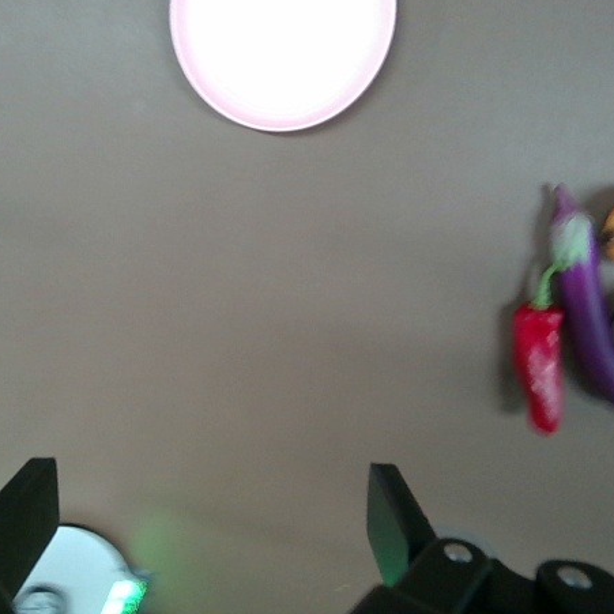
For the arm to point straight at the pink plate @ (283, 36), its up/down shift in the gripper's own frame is 0.270 metres up.
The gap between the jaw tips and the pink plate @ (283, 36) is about 0.439 metres.
